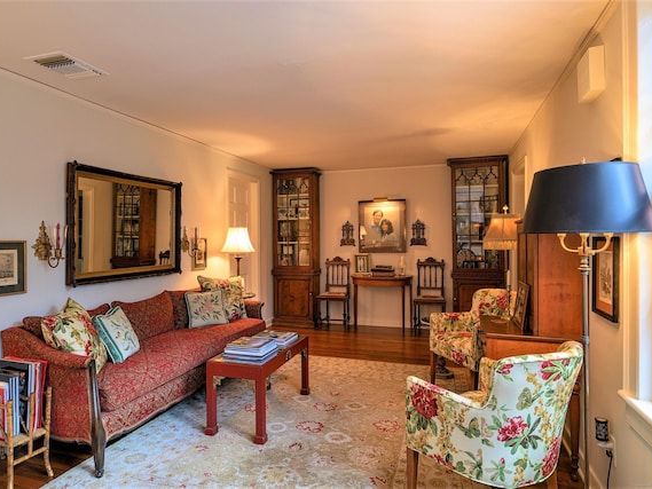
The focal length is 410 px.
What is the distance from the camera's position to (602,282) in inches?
86.5

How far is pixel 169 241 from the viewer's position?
171 inches

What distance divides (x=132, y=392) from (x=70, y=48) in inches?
84.8

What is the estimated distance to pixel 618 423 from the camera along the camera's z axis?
1.94m

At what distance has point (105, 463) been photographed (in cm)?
246

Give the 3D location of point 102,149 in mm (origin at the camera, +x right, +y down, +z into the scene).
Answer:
(-1933, -823, 3524)

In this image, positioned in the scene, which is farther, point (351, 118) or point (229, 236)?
point (229, 236)

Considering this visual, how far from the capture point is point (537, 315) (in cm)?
249

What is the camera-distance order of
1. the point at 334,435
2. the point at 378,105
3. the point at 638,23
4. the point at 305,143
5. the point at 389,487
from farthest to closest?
1. the point at 305,143
2. the point at 378,105
3. the point at 334,435
4. the point at 389,487
5. the point at 638,23

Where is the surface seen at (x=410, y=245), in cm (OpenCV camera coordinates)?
(132, 2, 651)

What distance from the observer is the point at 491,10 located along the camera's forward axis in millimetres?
2107

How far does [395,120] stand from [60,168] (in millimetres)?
2919

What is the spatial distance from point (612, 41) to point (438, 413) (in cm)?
196

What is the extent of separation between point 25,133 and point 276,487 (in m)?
2.88

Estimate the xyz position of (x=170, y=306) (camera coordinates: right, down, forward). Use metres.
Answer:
(-1.51, 0.60, 3.98)

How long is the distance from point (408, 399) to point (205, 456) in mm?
1376

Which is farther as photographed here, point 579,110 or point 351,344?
point 351,344

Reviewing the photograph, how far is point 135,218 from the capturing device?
3.91 meters

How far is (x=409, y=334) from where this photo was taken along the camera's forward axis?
595 cm

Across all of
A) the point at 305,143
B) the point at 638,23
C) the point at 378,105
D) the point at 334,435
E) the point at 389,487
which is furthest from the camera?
the point at 305,143

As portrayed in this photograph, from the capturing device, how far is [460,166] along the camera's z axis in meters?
6.00

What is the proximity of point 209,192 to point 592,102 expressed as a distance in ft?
13.0

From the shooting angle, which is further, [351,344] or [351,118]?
[351,344]
